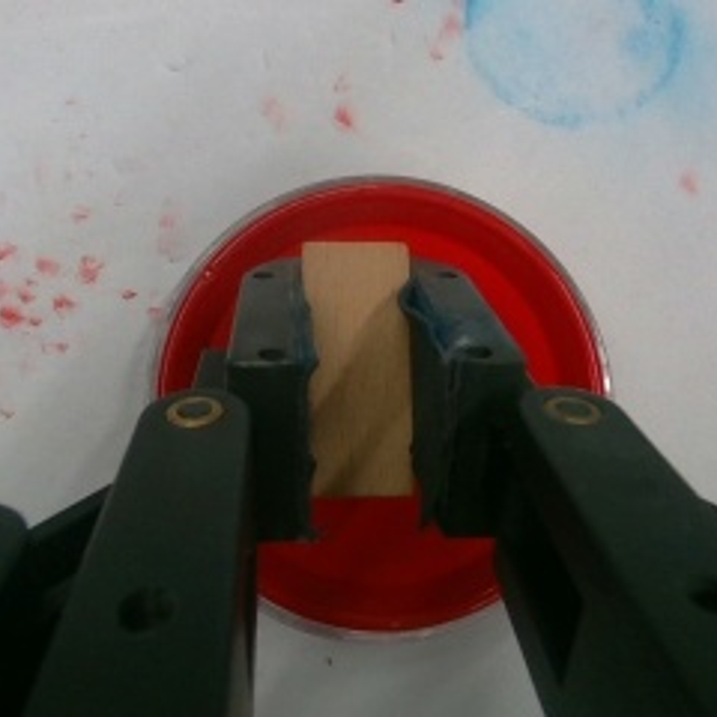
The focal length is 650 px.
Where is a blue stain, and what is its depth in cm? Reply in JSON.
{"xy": [578, 61], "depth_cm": 13.3}
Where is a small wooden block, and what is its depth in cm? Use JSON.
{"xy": [354, 270], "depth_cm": 10.0}
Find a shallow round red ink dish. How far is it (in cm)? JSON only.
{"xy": [383, 578], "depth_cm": 10.7}
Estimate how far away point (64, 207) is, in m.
0.128
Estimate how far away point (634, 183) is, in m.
0.130
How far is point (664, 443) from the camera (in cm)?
12.4
